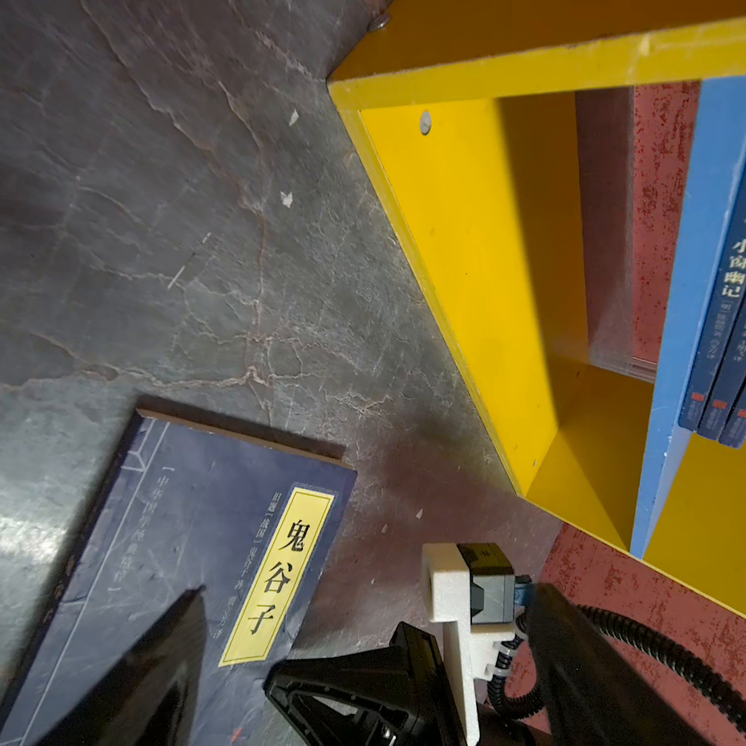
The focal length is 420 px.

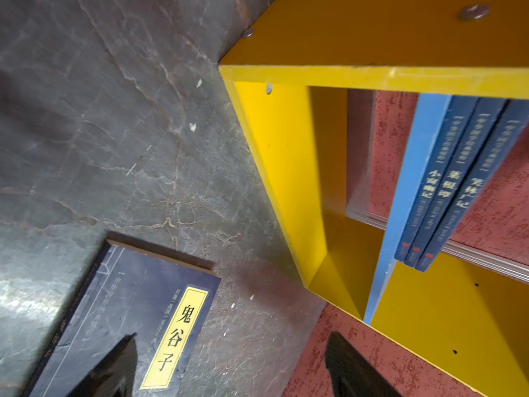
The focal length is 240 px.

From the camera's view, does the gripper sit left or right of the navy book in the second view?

left

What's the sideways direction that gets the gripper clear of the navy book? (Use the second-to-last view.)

right

